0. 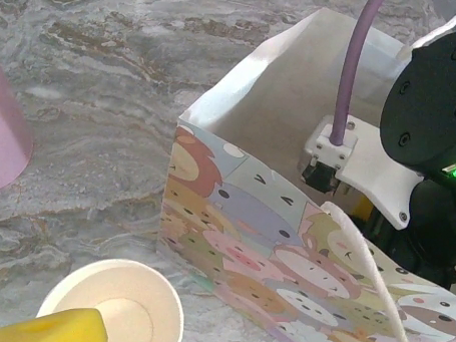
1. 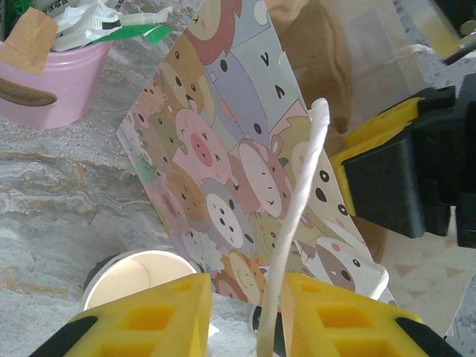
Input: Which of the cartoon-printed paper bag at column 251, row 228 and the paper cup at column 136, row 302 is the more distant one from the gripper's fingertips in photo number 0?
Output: paper cup
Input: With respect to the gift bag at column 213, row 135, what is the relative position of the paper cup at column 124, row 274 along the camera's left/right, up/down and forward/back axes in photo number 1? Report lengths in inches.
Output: 4.1 to the left; 5.0 down; 4.5 forward
